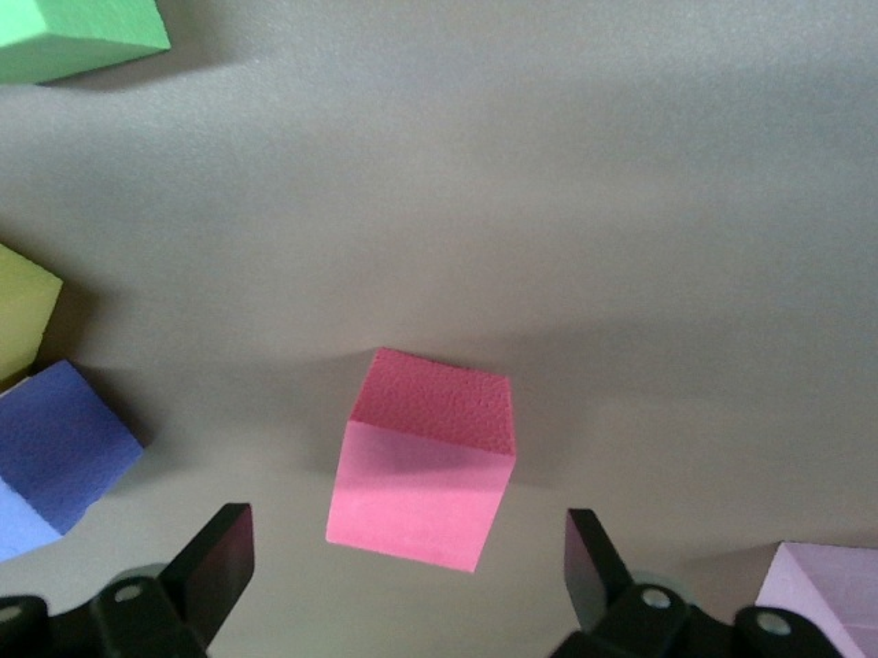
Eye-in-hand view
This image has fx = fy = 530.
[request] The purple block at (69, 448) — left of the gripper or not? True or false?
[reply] true
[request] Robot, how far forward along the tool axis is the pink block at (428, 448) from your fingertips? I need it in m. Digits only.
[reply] 0.024
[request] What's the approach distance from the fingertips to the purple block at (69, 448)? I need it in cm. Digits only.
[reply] 6.9
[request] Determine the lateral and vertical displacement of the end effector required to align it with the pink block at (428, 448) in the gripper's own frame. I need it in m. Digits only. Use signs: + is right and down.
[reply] [0.005, -0.020]
